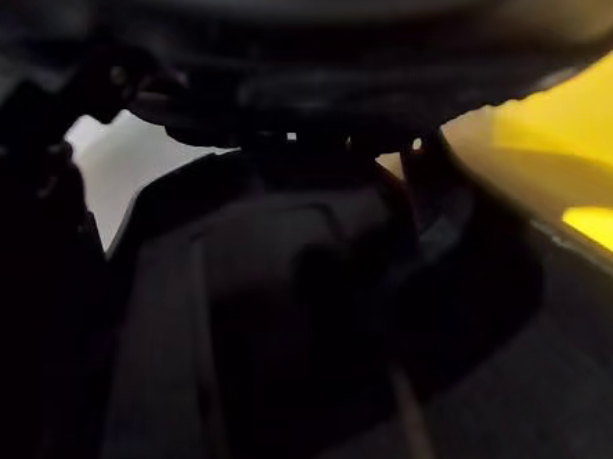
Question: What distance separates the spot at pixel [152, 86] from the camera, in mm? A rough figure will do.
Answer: 64 mm

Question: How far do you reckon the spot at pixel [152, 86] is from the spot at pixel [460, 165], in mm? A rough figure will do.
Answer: 55 mm

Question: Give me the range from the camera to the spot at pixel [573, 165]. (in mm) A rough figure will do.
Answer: 95 mm

